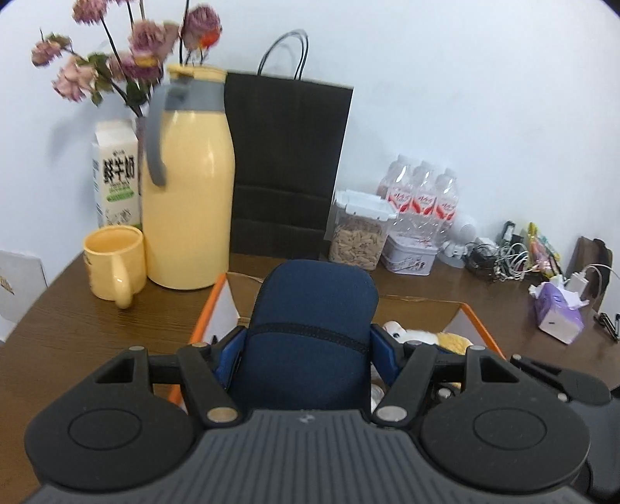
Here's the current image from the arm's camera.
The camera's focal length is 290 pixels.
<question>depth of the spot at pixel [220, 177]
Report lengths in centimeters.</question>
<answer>36.9</answer>
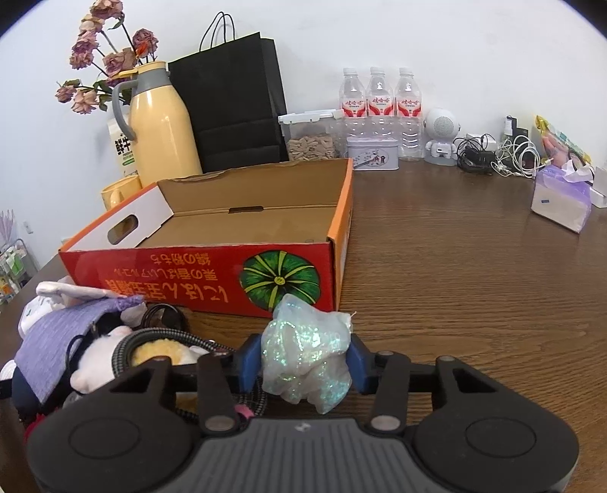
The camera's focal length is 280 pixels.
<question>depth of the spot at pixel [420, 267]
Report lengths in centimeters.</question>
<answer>25.9</answer>
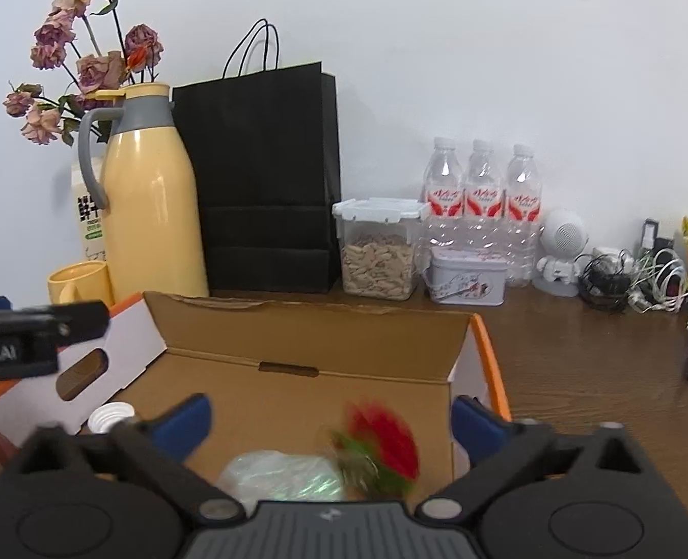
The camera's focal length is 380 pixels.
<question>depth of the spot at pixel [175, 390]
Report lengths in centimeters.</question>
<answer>31.3</answer>
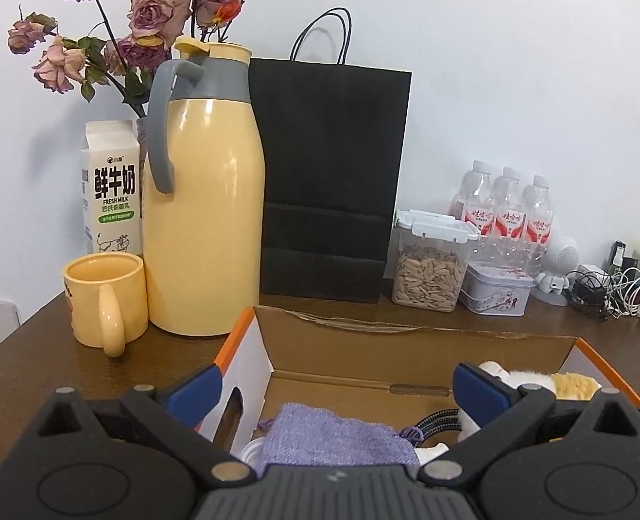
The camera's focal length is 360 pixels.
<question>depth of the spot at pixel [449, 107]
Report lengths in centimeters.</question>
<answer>55.3</answer>
